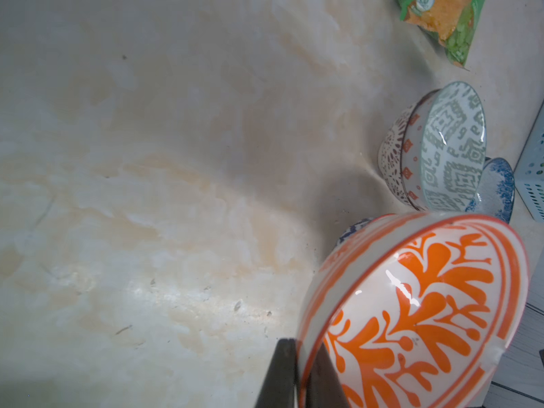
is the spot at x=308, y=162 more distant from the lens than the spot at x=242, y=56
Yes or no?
Yes

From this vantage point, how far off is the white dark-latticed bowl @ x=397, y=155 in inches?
8.0

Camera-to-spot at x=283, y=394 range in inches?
2.4

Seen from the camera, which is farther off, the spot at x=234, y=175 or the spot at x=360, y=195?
spot at x=360, y=195

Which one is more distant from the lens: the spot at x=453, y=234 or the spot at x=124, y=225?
spot at x=124, y=225

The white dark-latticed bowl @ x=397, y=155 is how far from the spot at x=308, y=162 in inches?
3.3

